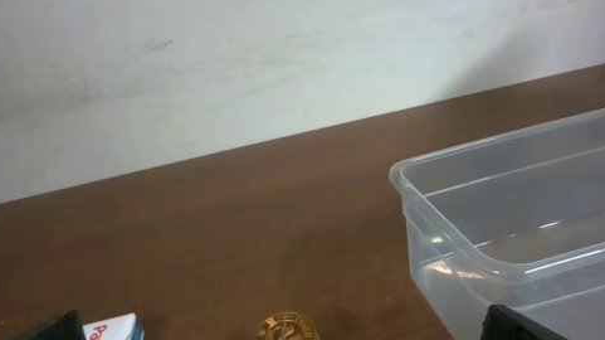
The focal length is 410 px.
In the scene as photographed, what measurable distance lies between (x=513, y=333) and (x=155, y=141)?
0.585 meters

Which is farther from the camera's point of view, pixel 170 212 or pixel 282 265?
pixel 170 212

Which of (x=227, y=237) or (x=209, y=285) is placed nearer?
(x=209, y=285)

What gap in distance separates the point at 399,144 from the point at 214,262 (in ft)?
0.976

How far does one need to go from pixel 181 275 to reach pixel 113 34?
34.1 cm

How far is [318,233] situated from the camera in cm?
40.7

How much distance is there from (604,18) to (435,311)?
25.14 inches

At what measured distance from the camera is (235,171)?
1.822 ft

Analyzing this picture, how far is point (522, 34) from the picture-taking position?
0.656 metres

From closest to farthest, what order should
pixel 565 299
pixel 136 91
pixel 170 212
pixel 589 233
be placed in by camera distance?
pixel 565 299 → pixel 589 233 → pixel 170 212 → pixel 136 91

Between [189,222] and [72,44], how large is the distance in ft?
0.944

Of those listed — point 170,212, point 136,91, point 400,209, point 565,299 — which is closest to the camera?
point 565,299

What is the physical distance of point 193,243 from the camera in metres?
0.423

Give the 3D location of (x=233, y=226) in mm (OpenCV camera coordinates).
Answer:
(-76, 61, 441)

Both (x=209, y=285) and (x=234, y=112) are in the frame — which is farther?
(x=234, y=112)

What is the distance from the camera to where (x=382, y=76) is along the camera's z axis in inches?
24.99

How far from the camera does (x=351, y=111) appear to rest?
647 millimetres

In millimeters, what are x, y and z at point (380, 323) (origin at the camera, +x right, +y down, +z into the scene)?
(58, 114, 301)

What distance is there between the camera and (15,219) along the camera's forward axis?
0.530 m

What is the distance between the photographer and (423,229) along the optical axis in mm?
265

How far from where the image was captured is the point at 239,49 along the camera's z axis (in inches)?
22.57

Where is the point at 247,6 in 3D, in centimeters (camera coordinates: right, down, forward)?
(-7.5, -21.8, 55.3)

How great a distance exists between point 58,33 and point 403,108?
50.3 cm
